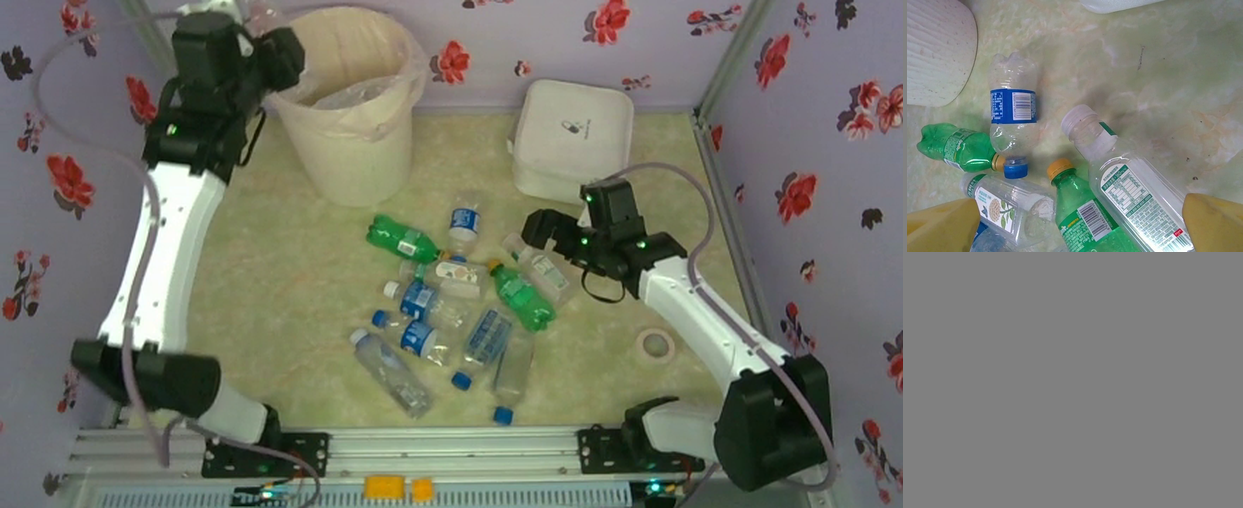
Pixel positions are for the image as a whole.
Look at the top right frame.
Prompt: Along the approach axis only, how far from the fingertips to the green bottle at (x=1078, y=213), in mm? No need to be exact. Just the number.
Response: 65

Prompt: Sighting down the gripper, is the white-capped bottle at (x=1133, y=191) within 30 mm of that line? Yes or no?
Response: no

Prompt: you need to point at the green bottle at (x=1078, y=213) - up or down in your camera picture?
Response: down

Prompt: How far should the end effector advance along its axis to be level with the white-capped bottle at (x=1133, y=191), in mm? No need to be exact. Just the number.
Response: 53

